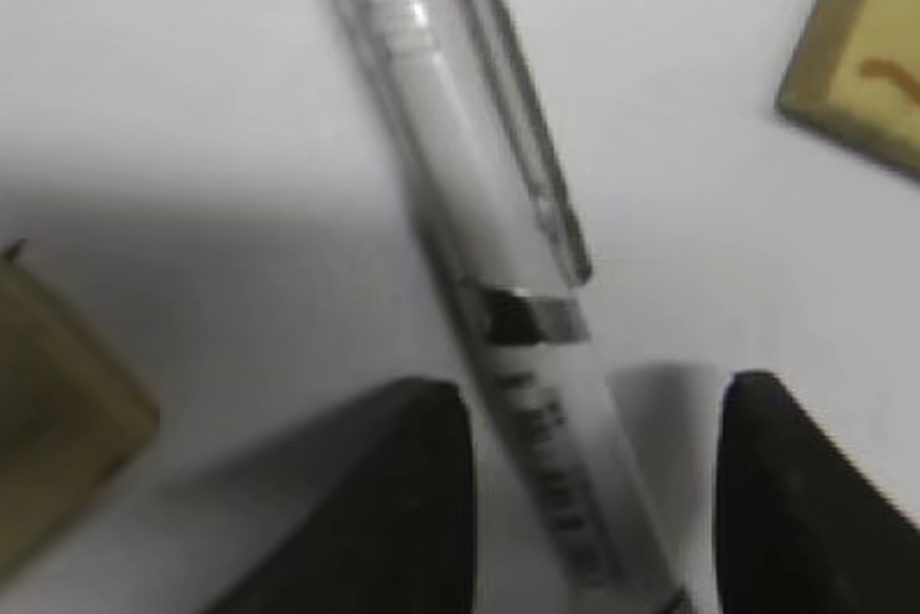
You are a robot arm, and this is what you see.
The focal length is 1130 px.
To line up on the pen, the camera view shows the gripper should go up.
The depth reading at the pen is 4 inches.
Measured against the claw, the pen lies left.
